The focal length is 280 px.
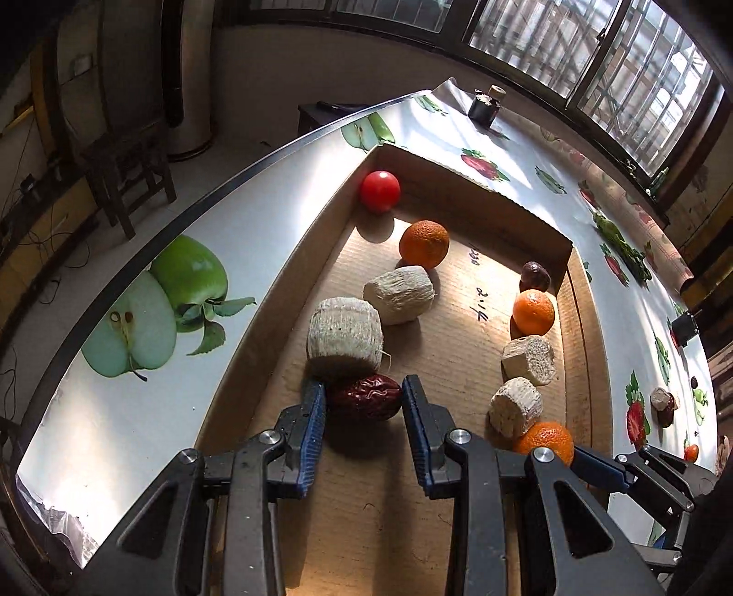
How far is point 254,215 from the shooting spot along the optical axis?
15.7 cm

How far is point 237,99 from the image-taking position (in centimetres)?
122.4

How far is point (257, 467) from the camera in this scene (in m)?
0.063

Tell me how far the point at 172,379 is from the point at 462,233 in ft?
0.736

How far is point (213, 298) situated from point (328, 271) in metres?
0.069

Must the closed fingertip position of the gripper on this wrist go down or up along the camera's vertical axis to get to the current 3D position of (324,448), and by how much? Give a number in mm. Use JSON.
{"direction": "down", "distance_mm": 28}

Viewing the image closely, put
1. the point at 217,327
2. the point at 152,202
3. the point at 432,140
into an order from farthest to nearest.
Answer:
the point at 152,202 > the point at 432,140 > the point at 217,327

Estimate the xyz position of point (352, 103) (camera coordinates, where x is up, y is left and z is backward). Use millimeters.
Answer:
(932, 60, -1034)

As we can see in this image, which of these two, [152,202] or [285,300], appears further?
[152,202]

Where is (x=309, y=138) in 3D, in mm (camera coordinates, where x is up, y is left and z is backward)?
(168, 56, -238)

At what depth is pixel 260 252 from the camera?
0.514 feet

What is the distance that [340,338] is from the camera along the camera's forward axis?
4.50 inches

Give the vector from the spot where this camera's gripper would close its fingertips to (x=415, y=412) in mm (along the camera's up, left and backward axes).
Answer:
(-2, -18, 37)

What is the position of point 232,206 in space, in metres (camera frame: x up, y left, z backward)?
(0.061, 0.080, -0.149)

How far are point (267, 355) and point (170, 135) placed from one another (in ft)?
5.939

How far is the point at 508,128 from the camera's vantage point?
0.482 m

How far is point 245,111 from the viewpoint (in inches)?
50.84

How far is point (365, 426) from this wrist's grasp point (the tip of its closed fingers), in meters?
0.021

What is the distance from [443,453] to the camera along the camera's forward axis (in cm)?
7.3

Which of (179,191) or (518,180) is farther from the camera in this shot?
(179,191)

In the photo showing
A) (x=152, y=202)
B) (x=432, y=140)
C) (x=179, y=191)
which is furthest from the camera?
(x=179, y=191)

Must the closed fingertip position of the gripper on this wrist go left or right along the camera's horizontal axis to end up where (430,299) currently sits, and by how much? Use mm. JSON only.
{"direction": "right", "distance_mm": 35}

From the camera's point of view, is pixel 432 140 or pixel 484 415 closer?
pixel 484 415

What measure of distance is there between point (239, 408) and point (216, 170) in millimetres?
1674

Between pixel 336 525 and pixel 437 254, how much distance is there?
15.6 cm

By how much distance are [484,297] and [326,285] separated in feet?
0.354

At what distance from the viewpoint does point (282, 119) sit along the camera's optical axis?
129.6cm
